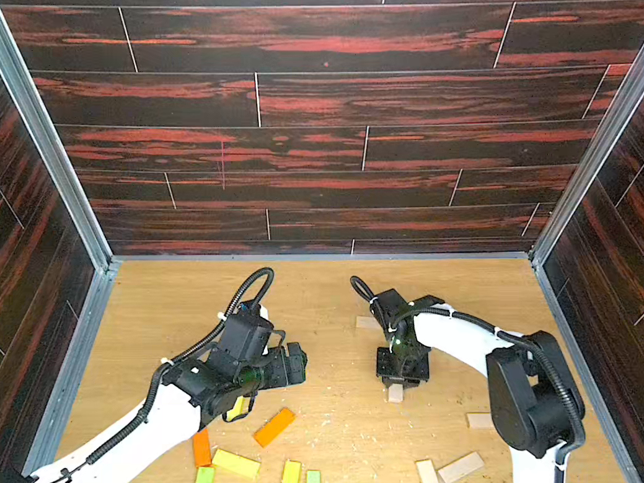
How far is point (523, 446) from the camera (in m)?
0.552
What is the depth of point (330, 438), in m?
0.912
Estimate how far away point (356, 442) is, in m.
0.900
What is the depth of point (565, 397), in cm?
46.1
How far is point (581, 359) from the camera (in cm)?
107.4
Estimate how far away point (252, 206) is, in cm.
110.5
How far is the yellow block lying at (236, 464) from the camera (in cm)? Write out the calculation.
True size: about 9.4 cm
Edge pixels: (213, 456), (259, 471)
Size in the image = sqrt((259 - 213)^2 + (471 - 456)^2) = 48 px
Focal length: about 450 px
Depth = focal length * true size / size in the image = 450 * 9.4 / 48 = 88.1 cm
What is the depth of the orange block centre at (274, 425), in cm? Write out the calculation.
True size: about 9.1 cm
Edge pixels: (256, 440), (291, 410)
Size in the image = sqrt((291 - 256)^2 + (440 - 410)^2) = 46 px
Depth = focal length * true size / size in the image = 450 * 9.1 / 46 = 89.0 cm
